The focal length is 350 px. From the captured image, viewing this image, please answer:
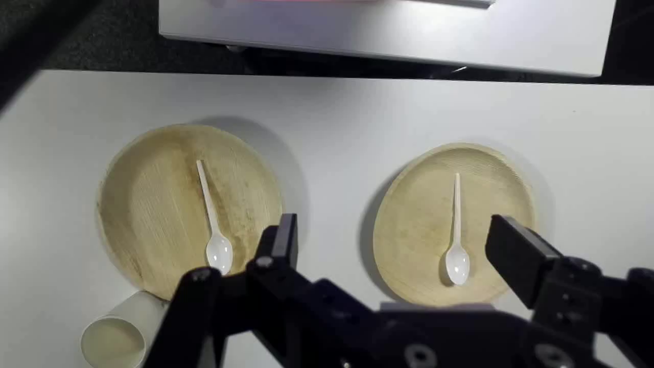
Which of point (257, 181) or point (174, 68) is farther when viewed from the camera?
point (174, 68)

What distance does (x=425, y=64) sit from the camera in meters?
0.513

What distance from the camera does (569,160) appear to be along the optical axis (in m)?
0.522

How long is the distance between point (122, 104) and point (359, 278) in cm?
41.9

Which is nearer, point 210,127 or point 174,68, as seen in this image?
point 210,127

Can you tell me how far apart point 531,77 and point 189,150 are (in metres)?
0.501

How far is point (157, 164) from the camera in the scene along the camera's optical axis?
48.4 cm

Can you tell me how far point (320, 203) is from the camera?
51.2 cm

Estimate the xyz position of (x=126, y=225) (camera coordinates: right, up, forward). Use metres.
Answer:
(-0.277, -0.059, 0.498)

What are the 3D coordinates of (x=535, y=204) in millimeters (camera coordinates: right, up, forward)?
(322, -31, 527)

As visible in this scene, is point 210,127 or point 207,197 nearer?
point 210,127

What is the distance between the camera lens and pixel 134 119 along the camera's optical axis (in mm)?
483

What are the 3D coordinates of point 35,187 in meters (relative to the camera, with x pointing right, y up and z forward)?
(-0.400, -0.006, 0.490)

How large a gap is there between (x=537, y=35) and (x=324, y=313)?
545mm

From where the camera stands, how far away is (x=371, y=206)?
0.517m

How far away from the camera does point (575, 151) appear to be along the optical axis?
52.1 cm

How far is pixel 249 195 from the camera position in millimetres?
501

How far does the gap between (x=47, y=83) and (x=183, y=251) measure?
11.42 inches

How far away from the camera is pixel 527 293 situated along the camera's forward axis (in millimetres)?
131

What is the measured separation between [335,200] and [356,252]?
0.086 meters

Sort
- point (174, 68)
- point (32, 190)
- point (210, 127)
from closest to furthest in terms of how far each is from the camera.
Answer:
1. point (210, 127)
2. point (32, 190)
3. point (174, 68)

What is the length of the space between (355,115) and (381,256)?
208 millimetres

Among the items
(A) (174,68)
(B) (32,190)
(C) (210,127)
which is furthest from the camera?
(A) (174,68)
